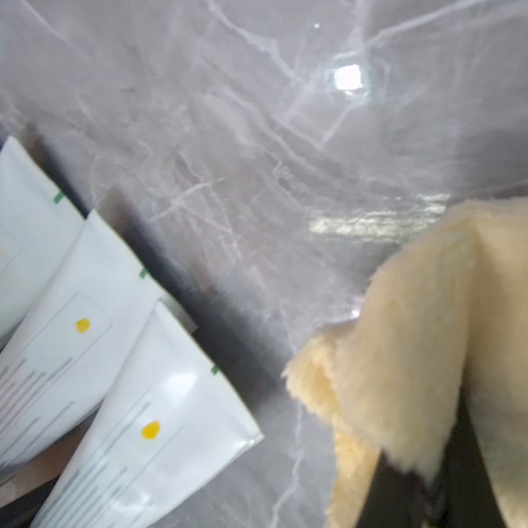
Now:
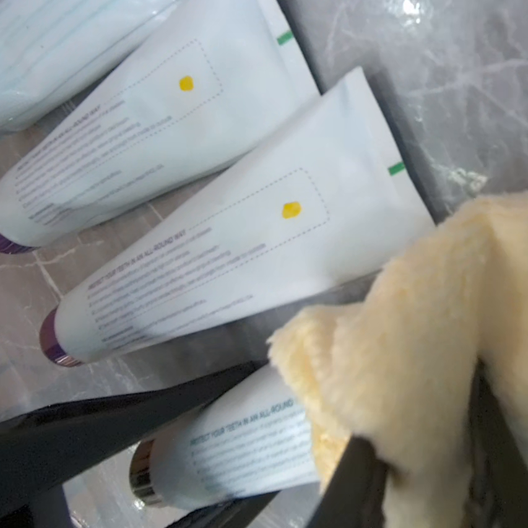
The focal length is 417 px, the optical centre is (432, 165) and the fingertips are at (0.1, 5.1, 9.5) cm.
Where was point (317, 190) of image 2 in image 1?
[96, 304]
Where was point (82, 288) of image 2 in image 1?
out of view
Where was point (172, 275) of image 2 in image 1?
[8, 405]
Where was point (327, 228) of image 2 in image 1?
[114, 332]
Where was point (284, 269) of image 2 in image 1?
[91, 372]
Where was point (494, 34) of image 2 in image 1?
[182, 169]
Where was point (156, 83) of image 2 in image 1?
out of view
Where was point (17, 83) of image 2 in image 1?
out of view
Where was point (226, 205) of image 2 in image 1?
[33, 336]
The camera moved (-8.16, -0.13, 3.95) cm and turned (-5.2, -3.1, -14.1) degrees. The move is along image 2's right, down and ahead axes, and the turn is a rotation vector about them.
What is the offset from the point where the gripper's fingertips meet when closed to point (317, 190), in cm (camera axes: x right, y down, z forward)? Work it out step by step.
Match in image 1: (96, 304)
Lens distortion: small
Corrected for the turn = (96, 304) rotated by (5.2, 3.1, 14.1) degrees = (119, 181)
Parallax in x = 119 − 317 = -198 px
Pixels from centre = 119 − 432 = -313 px
Depth = (focal length × move right − pixels from centre × move ahead) ÷ parallax = (417 × (-8.16) − (-313) × 3.95) ÷ (-198) = (-3402.72 − (-1236.35)) ÷ (-198) = -2166.37 ÷ (-198) = 10.9 cm
Right of the camera = (x − centre x) × depth ÷ focal length = (317 − 432) × 10.9 ÷ 417 = -3.0 cm
Down from the camera = (y − centre y) × depth ÷ focal length = (190 − 165) × 10.9 ÷ 417 = 0.7 cm
Offset = (right, down, depth) − fingertips = (-3.0, 0.7, 10.9) − (0.1, 5.1, 9.5) = (-3.1, -4.4, 1.4) cm
Would closing now pinch that exact spot? no
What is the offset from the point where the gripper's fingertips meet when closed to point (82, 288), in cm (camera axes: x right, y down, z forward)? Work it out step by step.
Match in image 1: out of view, so can't triangulate
Depth ≈ 14.8 cm
Right of the camera ≈ -12.5 cm
Down from the camera ≈ 4.1 cm
Offset = (right, down, depth) − fingertips = (-12.5, 4.1, 14.8) − (0.1, 5.1, 9.5) = (-12.6, -1.0, 5.3) cm
Would closing now pinch that exact spot? no
